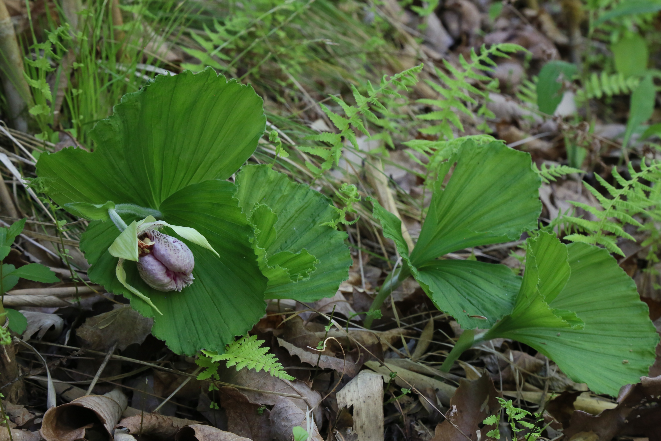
Of the pair the pink lady's slipper flower @ (x=156, y=256) and the dry brown leaf @ (x=272, y=386), the one farther out is the dry brown leaf.
The camera depth at the hairy flower stem @ (x=388, y=289) is twenty-two inches.
The range from the camera to the brown fallen branch @ (x=57, y=290) is twenty-one inches.
